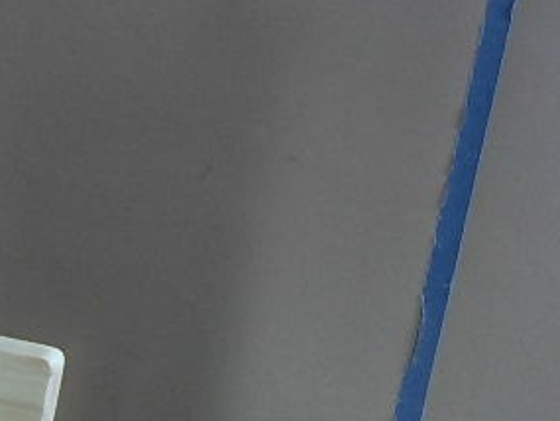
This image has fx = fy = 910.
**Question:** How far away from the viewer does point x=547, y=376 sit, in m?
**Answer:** Around 0.342 metres

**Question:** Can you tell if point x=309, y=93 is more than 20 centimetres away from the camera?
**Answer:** Yes

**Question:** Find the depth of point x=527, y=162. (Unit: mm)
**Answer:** Around 334 millimetres

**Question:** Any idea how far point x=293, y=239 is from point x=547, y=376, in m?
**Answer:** Around 0.109 metres

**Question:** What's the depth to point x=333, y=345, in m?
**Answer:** Around 0.346 metres

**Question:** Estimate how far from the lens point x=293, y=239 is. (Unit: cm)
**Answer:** Around 34.3 centimetres

